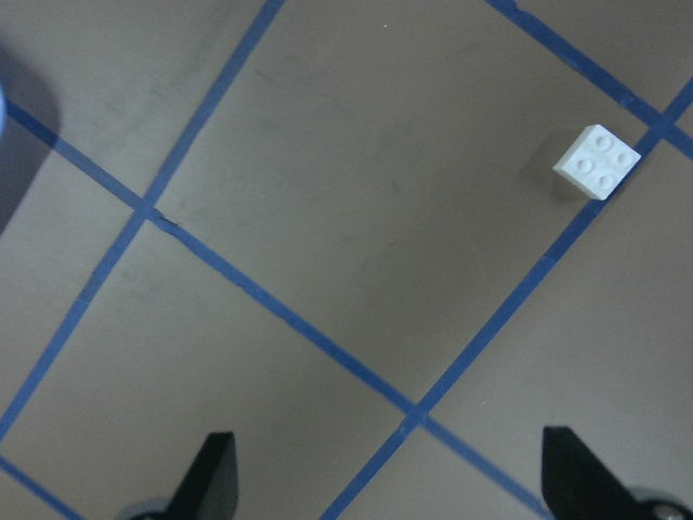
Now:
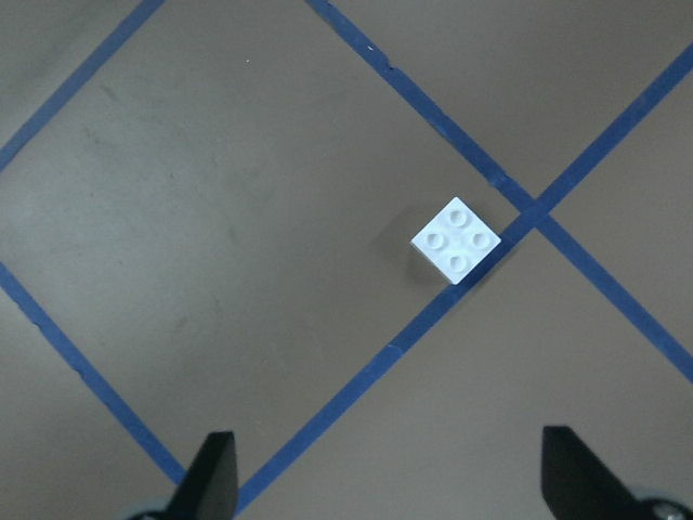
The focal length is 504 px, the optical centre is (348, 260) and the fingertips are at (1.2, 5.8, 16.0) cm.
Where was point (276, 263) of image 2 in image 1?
[436, 204]
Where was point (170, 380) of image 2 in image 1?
[360, 313]
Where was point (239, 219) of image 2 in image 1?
[398, 170]
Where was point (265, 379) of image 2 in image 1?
[440, 301]
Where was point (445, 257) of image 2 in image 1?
[593, 177]
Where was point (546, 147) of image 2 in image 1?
[668, 64]
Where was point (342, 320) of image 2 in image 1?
[500, 243]
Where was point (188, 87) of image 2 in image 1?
[333, 59]
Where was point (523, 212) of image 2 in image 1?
[651, 126]
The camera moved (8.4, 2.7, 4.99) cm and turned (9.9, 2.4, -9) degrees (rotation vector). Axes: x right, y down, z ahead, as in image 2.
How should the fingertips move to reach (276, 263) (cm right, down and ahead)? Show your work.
In image 1: (436, 204)
Lens distortion: small
Without the rotation = (436, 204) rotated by (-9.9, -2.4, 9) degrees = (415, 304)
Shift in x = 415 − 276 = 139 px
Pixels from centre = 415 − 348 = 67 px
Depth = (focal length × move right − pixels from centre × move ahead) / shift = (504 × 8.4 − 67 × 4.99) / 139 = (4233.6 − 334.33) / 139 = 3899.27 / 139 = 28.1 cm
Right of the camera = (x − centre x) × depth / focal length = (276 − 348) × 28.1 / 504 = -4.0 cm
Down from the camera = (y − centre y) × depth / focal length = (263 − 260) × 28.1 / 504 = 0.2 cm
Offset = (right, down, depth) − fingertips = (-4.0, 0.2, 28.1) − (1.2, 5.8, 16.0) = (-5.2, -5.6, 12.1) cm
Would closing now pinch that exact spot? no
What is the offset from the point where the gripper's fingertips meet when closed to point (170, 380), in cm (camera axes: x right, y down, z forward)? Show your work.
In image 1: (360, 313)
Lens distortion: small
Without the rotation = (360, 313) rotated by (-9.9, -2.4, 9) degrees = (323, 403)
Shift in x = 323 − 170 = 153 px
Pixels from centre = 323 − 348 = -25 px
Depth = (focal length × move right − pixels from centre × move ahead) / shift = (504 × 8.4 − (-25) × 4.99) / 153 = (4233.6 − (-124.75)) / 153 = 4358.35 / 153 = 28.5 cm
Right of the camera = (x − centre x) × depth / focal length = (170 − 348) × 28.5 / 504 = -10.1 cm
Down from the camera = (y − centre y) × depth / focal length = (380 − 260) × 28.5 / 504 = 6.8 cm
Offset = (right, down, depth) − fingertips = (-10.1, 6.8, 28.5) − (1.2, 5.8, 16.0) = (-11.3, 1.0, 12.5) cm
Would closing now pinch that exact spot? no
